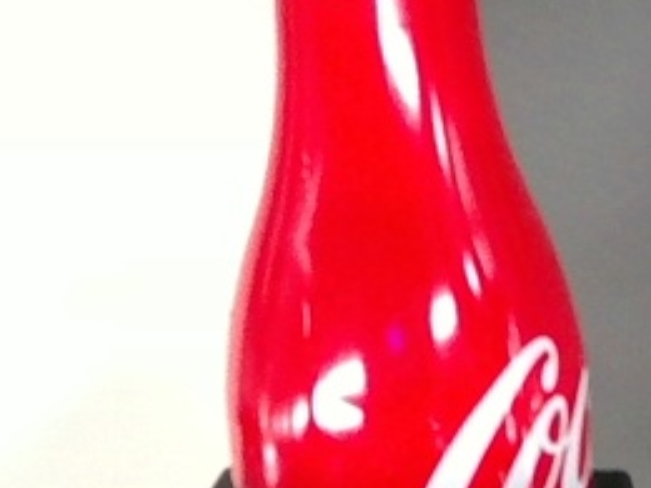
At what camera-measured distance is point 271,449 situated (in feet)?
0.41

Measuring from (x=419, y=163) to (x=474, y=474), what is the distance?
38 millimetres

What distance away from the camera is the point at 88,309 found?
1.146 ft

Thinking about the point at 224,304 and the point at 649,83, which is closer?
the point at 649,83

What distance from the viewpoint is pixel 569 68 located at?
1.007 feet

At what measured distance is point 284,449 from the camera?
124 millimetres

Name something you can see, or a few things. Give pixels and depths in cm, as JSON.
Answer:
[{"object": "coke bottle", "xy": [401, 339], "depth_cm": 11.6}]

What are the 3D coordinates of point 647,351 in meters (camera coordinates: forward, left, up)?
(0.326, -0.112, -0.038)

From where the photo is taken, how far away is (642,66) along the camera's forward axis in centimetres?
30.3

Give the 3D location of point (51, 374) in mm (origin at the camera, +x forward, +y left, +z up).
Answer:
(357, 94, -45)

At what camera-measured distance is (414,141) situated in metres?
0.12

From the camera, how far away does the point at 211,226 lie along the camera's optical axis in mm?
335

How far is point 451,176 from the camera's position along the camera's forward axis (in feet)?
0.39

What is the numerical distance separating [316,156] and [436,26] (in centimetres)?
2.2

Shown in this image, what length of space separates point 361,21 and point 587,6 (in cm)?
20.7

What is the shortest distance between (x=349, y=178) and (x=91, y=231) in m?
0.24

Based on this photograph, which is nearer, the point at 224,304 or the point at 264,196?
the point at 264,196

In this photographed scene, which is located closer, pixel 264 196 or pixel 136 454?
pixel 264 196
